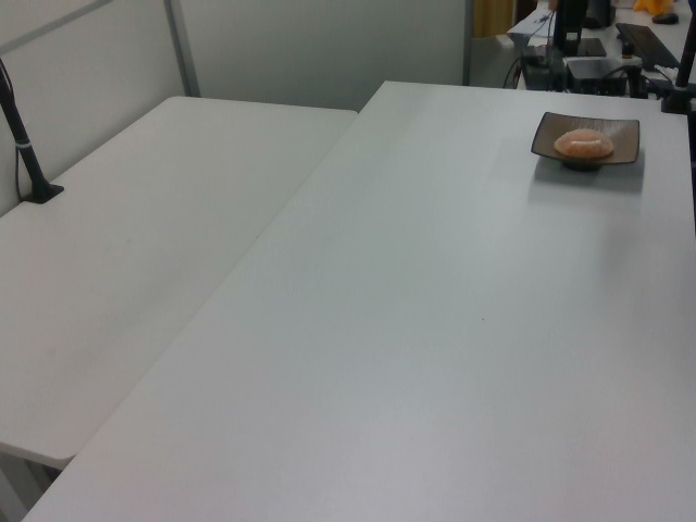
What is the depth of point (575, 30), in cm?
105.0
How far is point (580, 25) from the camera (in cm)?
103.7
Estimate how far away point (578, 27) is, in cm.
104.1
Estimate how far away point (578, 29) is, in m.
1.043
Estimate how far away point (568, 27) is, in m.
1.045
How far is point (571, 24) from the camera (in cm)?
104.3
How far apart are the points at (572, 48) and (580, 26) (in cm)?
4.3
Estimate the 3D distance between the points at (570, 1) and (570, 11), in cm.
1.4
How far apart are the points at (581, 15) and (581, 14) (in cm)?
0.2
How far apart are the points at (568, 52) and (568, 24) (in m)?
0.051
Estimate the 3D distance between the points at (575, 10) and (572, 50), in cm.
6.6
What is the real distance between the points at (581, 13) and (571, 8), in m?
0.017
